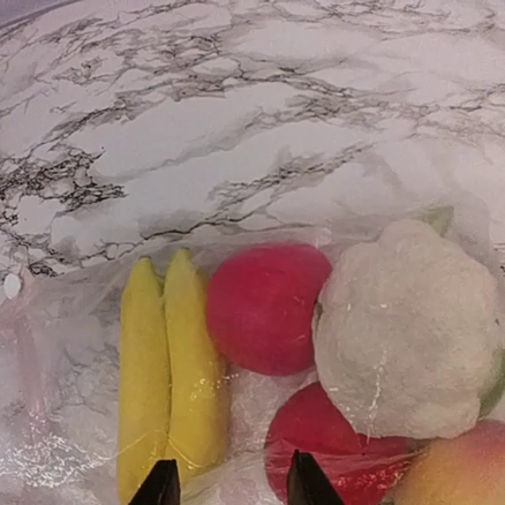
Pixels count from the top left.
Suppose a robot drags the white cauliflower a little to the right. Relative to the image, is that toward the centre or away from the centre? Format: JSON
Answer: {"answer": "away from the centre"}
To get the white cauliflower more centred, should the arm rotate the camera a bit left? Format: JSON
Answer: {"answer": "no"}
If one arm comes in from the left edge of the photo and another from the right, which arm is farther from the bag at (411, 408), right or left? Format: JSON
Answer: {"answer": "left"}
